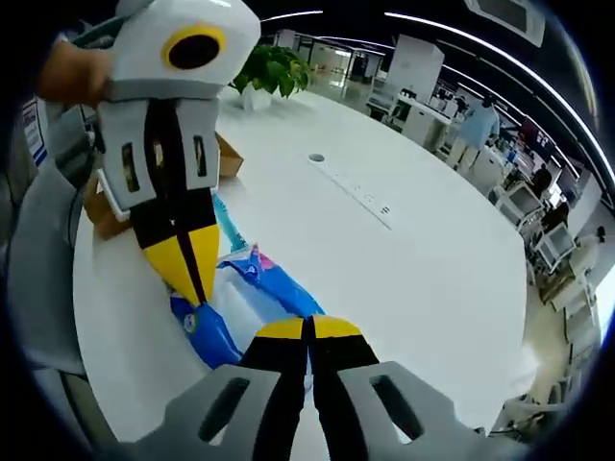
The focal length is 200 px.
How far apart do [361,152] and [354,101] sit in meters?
4.414

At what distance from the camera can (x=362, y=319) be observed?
23.2 cm

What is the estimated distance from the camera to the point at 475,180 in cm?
183.6

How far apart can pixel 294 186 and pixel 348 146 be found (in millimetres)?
277

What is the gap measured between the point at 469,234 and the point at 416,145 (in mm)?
514

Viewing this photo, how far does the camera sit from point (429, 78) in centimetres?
336.3

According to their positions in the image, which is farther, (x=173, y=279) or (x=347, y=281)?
(x=347, y=281)

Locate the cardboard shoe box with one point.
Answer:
(224,157)

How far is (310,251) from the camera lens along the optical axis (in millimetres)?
291

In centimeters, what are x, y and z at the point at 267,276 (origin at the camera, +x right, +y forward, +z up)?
(-2.9, 13.8, -3.5)

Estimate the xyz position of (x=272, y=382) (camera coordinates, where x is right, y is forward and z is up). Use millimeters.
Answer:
(-11, 49, -49)

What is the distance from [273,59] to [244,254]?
710mm

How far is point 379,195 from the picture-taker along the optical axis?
1.366 feet

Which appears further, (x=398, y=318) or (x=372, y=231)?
(x=372, y=231)

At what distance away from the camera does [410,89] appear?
12.286 ft

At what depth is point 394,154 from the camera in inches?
23.55

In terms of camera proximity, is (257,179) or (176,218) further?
(257,179)

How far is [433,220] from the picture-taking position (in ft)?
1.300
